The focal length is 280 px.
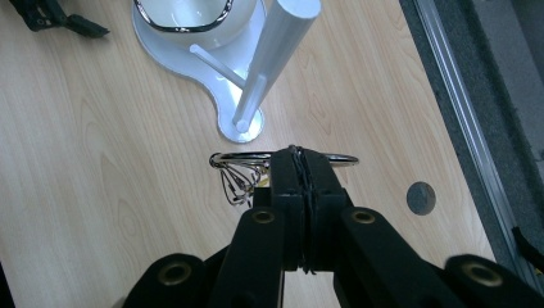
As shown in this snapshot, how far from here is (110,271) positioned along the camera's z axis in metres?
0.32

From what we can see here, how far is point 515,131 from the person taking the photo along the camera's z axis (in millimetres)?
1180

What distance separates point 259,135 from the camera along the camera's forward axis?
14.41 inches

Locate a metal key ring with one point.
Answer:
[236, 157]

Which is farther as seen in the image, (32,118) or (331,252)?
(32,118)

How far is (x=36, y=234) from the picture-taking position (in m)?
0.31

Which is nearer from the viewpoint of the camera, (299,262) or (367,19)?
(299,262)

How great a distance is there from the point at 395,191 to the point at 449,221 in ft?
0.33

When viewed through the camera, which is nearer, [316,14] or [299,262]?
[299,262]

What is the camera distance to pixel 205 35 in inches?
11.24

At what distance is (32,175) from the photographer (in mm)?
310

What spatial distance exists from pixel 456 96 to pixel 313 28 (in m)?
1.02

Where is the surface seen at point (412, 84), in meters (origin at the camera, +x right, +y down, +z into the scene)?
(0.212, -0.105, 0.418)

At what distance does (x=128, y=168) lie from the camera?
0.33m

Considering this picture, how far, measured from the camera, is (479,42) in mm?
1183

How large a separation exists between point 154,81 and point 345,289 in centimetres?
34.6

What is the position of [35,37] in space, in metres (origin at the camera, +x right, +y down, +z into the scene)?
(-0.276, -0.136, 0.324)

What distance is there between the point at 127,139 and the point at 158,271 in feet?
1.04
